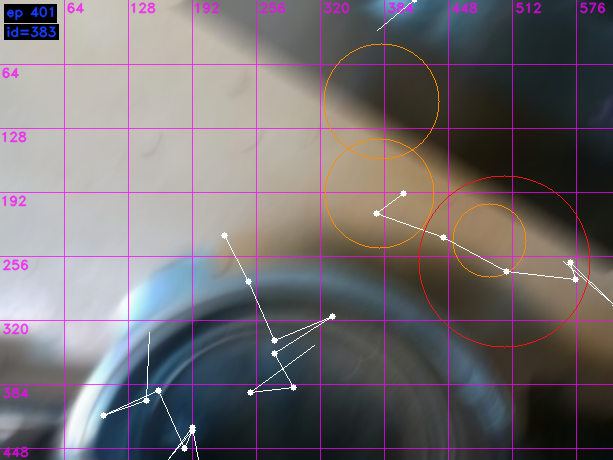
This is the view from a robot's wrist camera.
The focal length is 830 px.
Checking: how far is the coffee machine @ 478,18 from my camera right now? around 93 millimetres
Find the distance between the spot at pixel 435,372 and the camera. around 117 millimetres
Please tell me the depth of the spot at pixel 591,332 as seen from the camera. around 145 millimetres
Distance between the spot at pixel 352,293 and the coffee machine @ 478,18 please around 38 millimetres
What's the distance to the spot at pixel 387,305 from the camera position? around 112 millimetres
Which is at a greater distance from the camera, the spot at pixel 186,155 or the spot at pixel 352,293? the spot at pixel 186,155
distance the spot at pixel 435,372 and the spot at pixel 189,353 around 35 millimetres
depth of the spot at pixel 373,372 around 124 millimetres
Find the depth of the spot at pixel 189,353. around 115 millimetres
